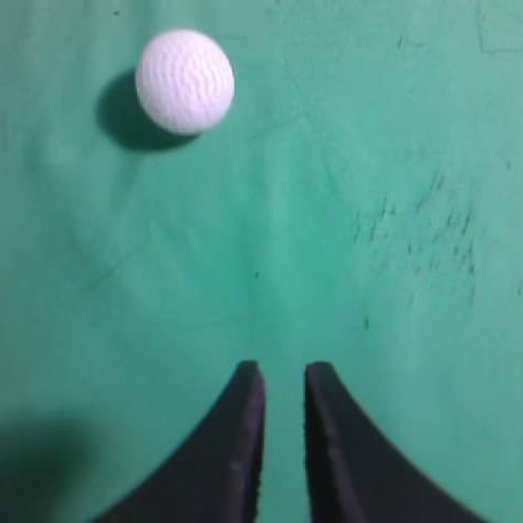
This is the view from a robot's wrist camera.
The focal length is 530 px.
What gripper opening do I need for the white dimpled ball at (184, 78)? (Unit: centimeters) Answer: Around 3.8 centimeters, I'd say.
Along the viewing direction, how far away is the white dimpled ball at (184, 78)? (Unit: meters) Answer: It's roughly 0.204 meters from the lens.
